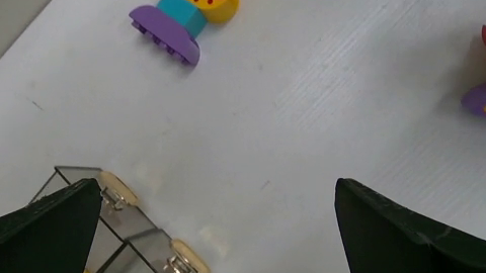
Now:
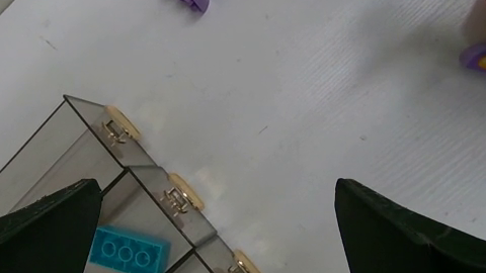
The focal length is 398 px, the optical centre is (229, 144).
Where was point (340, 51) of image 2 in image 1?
[339, 99]
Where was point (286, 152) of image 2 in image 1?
[290, 207]
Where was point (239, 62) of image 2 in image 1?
[235, 115]
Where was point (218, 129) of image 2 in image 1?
[218, 187]
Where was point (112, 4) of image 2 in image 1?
[100, 61]
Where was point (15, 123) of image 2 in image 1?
[5, 190]
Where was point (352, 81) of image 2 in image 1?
[354, 130]
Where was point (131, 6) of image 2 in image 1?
[119, 63]
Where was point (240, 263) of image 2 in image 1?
out of view
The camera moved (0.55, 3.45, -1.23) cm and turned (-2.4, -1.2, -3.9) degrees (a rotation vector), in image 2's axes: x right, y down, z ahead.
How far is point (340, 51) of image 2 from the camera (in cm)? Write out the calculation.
In image 1: (339, 99)
Lens distortion: small
Without the rotation = (339, 99) rotated by (2.4, 1.2, 3.9) degrees = (352, 90)
Parallax in y = 90 − 51 = 39 px
Pixels from centre = 90 − 144 = -54 px
Depth = (focal length × move down − pixels from centre × move ahead) ÷ parallax = (398 × 3.45 − (-54) × (-1.23)) ÷ 39 = (1373.1 − 66.42) ÷ 39 = 1306.68 ÷ 39 = 33.5 cm
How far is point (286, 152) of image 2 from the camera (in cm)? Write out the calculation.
In image 1: (290, 207)
Lens distortion: small
Without the rotation = (290, 207) rotated by (2.4, 1.2, 3.9) degrees = (294, 194)
Parallax in y = 194 − 152 = 42 px
Pixels from centre = 194 − 144 = 50 px
Depth = (focal length × move down − pixels from centre × move ahead) ÷ parallax = (398 × 3.45 − 50 × (-1.23)) ÷ 42 = (1373.1 − (-61.5)) ÷ 42 = 1434.6 ÷ 42 = 34.2 cm
